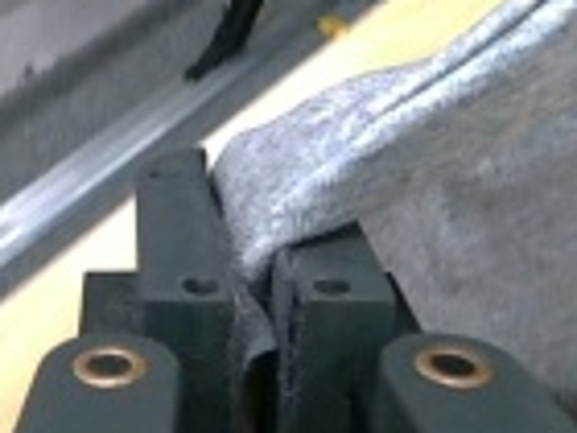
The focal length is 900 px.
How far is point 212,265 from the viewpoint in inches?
3.42

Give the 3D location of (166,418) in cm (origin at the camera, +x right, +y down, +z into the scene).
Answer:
(-0.9, 1.5, 6.7)

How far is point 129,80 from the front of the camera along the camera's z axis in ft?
4.793

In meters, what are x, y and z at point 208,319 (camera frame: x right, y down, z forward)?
(-0.008, 0.009, 0.082)

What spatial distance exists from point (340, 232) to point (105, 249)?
35.7 cm

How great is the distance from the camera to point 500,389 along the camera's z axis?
2.92 inches

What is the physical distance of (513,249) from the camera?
0.154 m

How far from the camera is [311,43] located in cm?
150.5

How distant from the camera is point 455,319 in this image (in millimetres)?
150

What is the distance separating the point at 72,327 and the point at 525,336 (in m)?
0.280

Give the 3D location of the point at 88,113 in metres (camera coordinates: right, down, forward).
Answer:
(-0.325, -0.166, 1.413)

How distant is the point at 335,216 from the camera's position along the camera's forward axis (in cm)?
9.8

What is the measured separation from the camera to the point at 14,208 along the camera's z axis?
1273mm

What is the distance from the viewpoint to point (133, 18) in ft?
5.184

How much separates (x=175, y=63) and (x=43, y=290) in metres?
1.106
